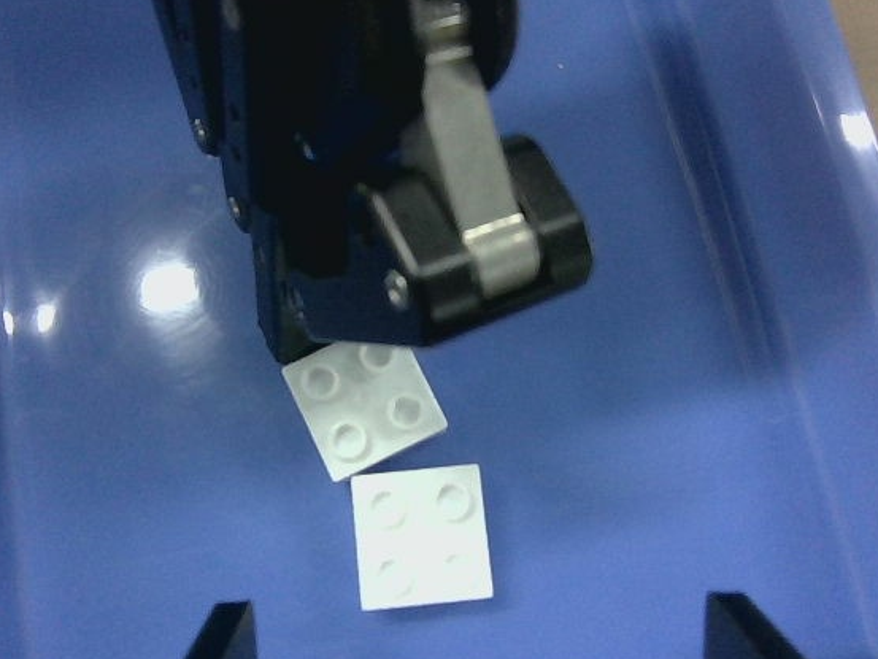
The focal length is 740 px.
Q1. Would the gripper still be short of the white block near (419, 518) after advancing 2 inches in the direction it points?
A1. no

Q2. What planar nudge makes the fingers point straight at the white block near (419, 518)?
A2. 0.5 inches to the left, then 0.6 inches up

